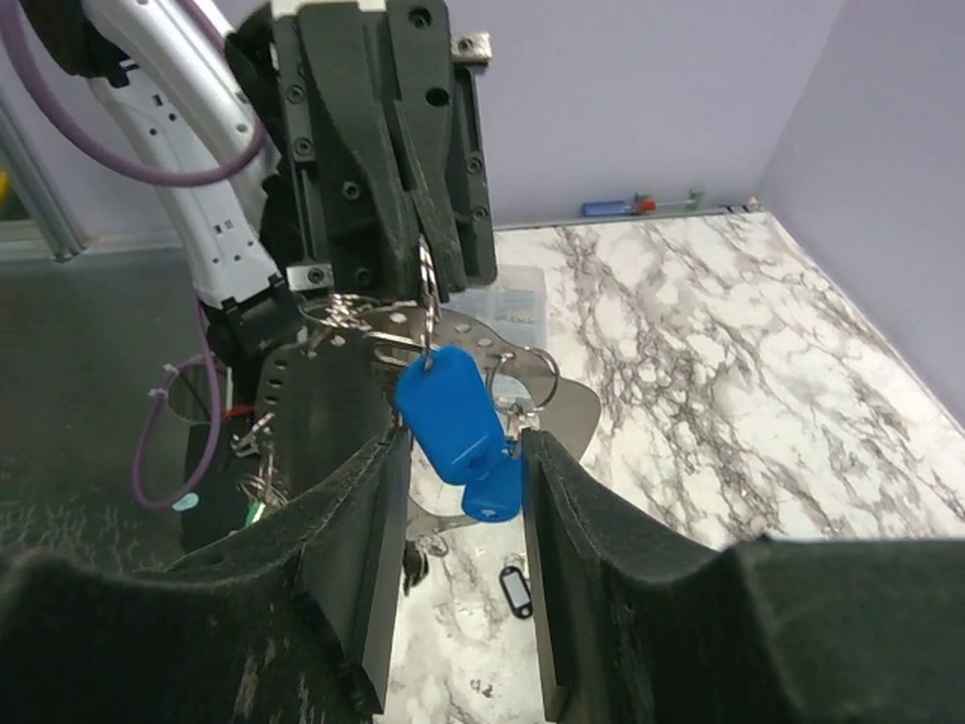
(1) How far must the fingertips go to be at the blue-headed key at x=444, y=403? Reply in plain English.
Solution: From the end effector fingertips to the blue-headed key at x=444, y=403 it is 2.0 cm.
